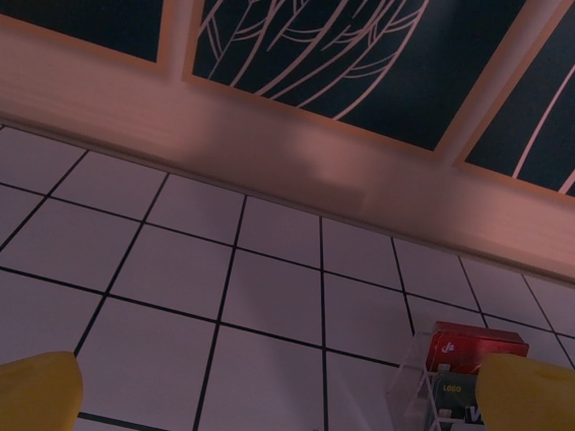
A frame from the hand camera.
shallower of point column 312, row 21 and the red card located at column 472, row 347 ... red card located at column 472, row 347
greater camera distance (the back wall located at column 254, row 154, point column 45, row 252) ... back wall located at column 254, row 154
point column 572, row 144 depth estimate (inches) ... 20
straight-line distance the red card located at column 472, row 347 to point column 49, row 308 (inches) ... 13
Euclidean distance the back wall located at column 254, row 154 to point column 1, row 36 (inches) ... 12
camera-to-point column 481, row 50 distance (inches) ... 17
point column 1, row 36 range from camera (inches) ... 17
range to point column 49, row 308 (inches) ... 12
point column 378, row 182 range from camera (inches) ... 21
